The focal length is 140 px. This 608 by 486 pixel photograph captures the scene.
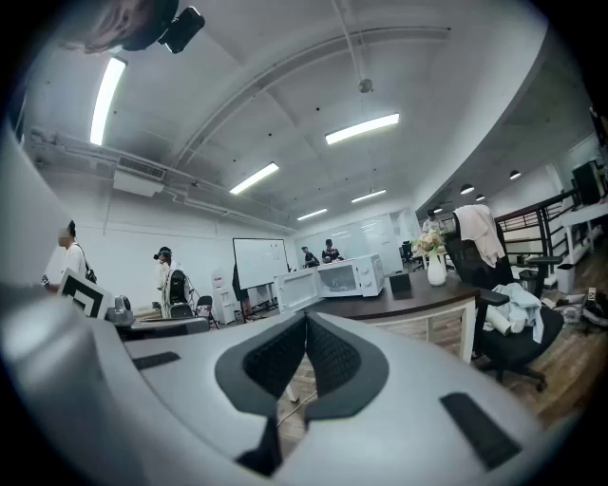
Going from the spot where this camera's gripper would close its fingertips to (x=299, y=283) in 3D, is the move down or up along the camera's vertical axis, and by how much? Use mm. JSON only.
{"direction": "down", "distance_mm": 225}

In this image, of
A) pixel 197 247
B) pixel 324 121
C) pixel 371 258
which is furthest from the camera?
pixel 197 247

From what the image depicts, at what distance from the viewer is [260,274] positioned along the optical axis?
103.84 inches

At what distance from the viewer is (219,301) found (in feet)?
10.03

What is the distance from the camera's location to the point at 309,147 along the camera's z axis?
3209 millimetres

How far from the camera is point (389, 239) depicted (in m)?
5.28

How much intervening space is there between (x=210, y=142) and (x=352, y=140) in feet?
10.98

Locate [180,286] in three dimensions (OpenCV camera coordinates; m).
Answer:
(-1.743, 0.599, 1.557)

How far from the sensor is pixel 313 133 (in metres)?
2.77

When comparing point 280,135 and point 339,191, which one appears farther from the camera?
point 339,191

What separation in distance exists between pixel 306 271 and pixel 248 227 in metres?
4.18

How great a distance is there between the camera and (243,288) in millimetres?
2287

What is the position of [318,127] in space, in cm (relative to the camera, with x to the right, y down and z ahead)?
(26.7, -251.6, 263.3)

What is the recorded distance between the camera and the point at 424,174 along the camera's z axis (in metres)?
3.38

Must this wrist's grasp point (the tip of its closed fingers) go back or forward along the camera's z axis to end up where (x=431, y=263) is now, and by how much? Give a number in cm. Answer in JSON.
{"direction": "forward", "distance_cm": 57.6}

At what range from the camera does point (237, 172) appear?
3.46 meters

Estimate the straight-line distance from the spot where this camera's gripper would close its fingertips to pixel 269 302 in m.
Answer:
4.83

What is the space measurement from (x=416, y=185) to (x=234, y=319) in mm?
7029

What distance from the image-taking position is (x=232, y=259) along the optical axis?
12.744 ft

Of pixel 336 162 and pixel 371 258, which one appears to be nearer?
pixel 371 258

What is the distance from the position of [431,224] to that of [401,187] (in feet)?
9.91

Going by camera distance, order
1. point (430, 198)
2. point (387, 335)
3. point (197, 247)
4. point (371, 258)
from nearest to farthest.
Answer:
point (387, 335), point (371, 258), point (197, 247), point (430, 198)

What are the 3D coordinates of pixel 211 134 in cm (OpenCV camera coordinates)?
(-164.9, -188.6, 186.3)

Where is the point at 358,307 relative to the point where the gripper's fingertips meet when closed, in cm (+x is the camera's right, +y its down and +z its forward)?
(29.5, 30.3, 62.3)

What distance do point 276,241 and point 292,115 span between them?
8.643 ft

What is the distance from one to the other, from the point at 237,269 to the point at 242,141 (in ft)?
8.66

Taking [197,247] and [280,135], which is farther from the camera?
[197,247]
